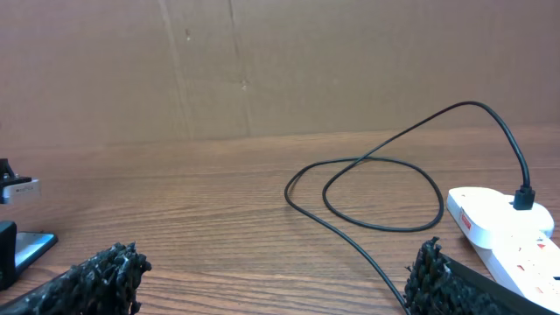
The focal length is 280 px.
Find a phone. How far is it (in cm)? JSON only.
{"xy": [33, 243], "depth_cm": 38.1}
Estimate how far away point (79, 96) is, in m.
0.658
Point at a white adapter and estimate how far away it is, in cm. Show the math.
Pixel: (508, 233)
Opposite edges: (486, 264), (552, 219)
Size in pixels = sqrt((552 - 486)^2 + (264 - 219)^2) = 80 px
Actual size ≈ 7.3 cm
Depth = focal length * actual size / size in pixels = 280 * 7.3 / 80 = 25.6 cm
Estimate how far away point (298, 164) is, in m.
0.512
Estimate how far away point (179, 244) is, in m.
0.361
